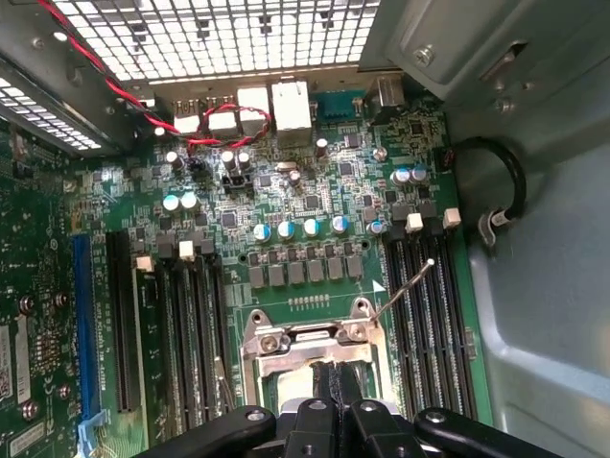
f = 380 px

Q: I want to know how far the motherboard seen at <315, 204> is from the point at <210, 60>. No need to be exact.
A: ~87 millimeters
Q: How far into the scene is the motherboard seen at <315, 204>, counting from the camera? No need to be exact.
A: ~207 millimeters
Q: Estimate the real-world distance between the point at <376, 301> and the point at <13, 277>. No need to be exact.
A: ~164 millimeters
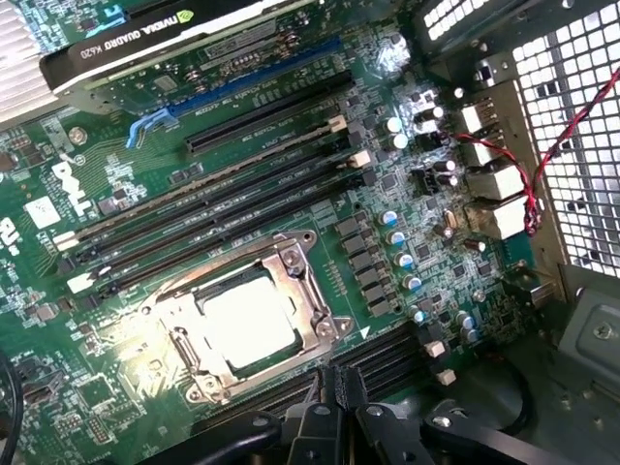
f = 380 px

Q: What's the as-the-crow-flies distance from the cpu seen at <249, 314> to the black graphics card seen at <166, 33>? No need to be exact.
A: ~138 millimeters
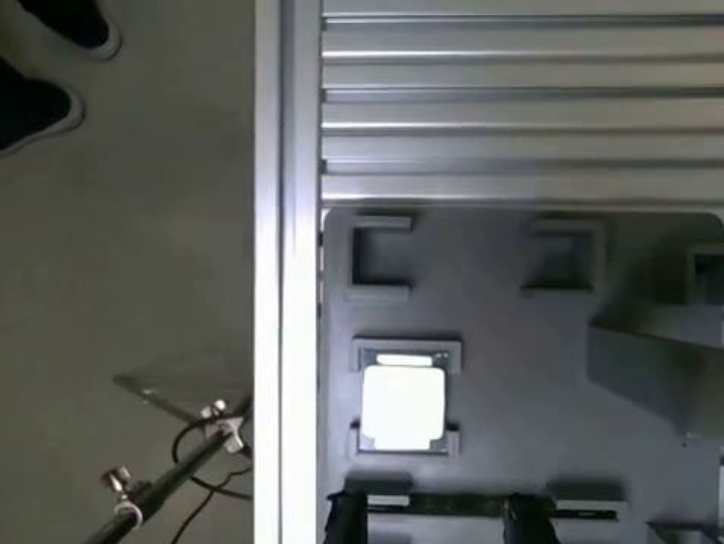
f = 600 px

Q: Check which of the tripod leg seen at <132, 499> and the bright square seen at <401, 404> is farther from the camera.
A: The tripod leg
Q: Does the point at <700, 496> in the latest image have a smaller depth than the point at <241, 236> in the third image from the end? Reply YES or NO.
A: NO
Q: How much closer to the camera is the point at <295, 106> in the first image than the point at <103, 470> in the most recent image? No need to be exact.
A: 1041 millimeters
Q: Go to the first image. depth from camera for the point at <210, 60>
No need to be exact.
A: ~164 millimeters
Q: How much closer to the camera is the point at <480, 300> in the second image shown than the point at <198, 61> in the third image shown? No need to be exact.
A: 989 millimeters
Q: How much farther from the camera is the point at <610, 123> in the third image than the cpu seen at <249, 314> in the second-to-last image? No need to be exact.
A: 119 millimeters
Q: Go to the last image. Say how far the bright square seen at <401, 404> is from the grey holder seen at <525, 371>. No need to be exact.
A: ~71 millimeters
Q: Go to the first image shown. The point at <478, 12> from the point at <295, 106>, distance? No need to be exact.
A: ~88 millimeters
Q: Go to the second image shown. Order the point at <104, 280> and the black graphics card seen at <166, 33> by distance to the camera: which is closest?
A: The black graphics card seen at <166, 33>
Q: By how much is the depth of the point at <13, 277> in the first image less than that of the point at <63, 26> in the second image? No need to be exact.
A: 33 millimeters
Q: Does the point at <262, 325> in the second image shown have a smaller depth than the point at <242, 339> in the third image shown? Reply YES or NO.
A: YES
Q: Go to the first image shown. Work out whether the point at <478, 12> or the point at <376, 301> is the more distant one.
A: The point at <376, 301>
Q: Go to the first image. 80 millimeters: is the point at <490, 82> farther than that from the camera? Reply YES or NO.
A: YES
